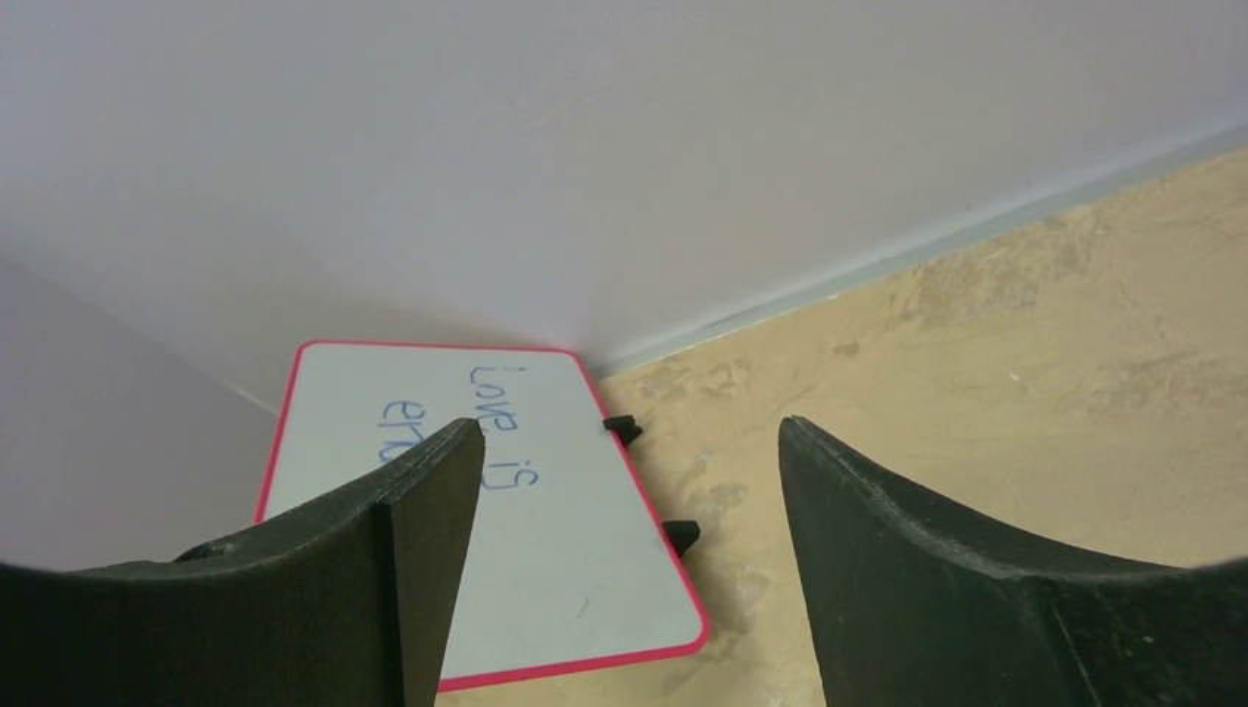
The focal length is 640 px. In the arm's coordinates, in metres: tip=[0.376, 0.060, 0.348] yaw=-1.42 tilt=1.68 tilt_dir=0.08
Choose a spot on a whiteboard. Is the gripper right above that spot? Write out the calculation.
Whiteboard: pixel (501, 560)
Where the gripper would land: below the picture
Error right in the picture ≈ -0.253 m
Error up in the picture ≈ 0.133 m
Picture right, in the arm's axes = (cos(yaw), sin(yaw)) = (cos(-1.42), sin(-1.42)) = (0.150, -0.989)
Picture up, in the arm's axes = (-sin(yaw), cos(yaw)) = (0.989, 0.150)
Move = error right × picture right + error up × picture up = -0.253 × (0.150, -0.989) + 0.133 × (0.989, 0.150) = (0.094, 0.270) m
Goal = tip + move = (0.376, 0.060) + (0.094, 0.270) = (0.470, 0.330) m
Length of the move = √(0.094² + 0.270²) = 0.286 m
Lined up (within 0.02 m)? 0.286 ≥ 0.02, so no
